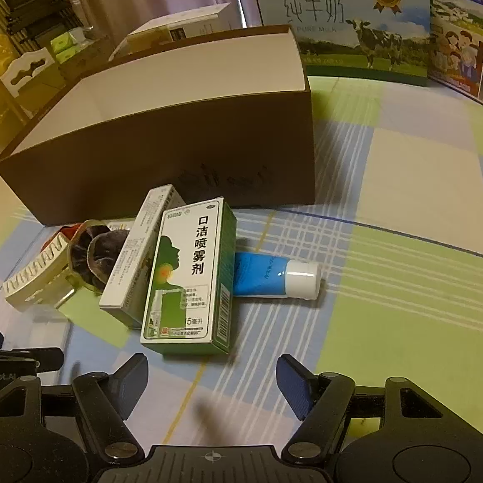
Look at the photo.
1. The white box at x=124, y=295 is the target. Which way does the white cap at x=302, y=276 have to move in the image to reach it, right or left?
Left.
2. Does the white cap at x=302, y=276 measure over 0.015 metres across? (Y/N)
Y.
